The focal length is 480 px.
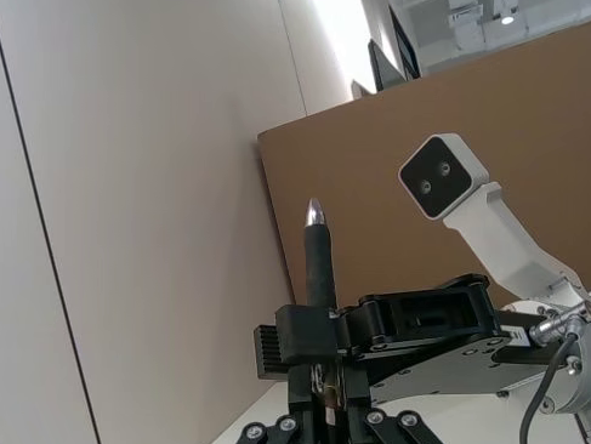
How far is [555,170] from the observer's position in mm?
791

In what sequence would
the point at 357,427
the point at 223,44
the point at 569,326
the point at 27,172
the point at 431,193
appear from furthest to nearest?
the point at 223,44 → the point at 27,172 → the point at 431,193 → the point at 569,326 → the point at 357,427

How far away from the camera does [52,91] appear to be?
1.847 ft

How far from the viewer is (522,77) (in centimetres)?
80.2

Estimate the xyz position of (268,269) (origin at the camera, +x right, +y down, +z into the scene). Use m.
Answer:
(-0.054, 0.097, 0.971)

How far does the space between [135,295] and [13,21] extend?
1.139 feet

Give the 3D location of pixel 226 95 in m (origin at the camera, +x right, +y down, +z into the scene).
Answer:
(-0.137, -0.251, 0.949)

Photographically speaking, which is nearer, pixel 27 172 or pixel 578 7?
pixel 27 172

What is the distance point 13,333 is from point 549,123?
0.818m

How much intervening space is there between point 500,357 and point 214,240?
2.164 feet

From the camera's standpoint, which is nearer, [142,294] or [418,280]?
[142,294]

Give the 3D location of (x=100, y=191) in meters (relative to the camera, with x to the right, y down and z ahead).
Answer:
(-0.244, -0.039, 0.602)

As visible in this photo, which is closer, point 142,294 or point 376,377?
point 376,377

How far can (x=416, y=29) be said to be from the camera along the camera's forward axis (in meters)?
3.827

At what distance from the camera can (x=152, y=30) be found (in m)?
0.762

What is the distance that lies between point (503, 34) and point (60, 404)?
4134mm

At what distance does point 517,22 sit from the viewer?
371.8 centimetres

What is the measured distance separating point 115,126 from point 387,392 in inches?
22.35

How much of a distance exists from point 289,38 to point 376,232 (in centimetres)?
69.4

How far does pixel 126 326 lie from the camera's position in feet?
1.970

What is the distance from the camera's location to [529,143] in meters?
0.804

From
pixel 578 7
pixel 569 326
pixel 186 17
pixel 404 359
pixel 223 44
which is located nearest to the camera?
pixel 404 359

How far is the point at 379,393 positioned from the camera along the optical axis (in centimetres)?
20.0
